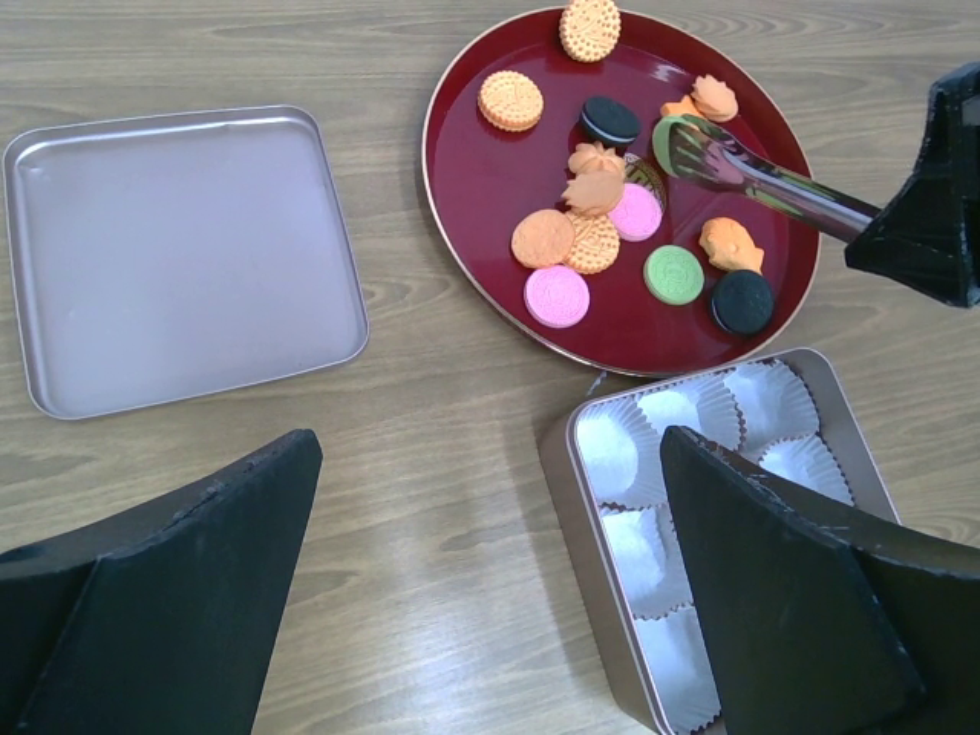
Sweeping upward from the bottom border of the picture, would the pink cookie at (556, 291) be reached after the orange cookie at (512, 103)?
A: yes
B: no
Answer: B
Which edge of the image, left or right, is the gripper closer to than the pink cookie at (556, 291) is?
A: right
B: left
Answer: B
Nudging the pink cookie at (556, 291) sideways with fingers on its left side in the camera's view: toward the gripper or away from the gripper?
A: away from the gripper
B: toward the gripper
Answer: A
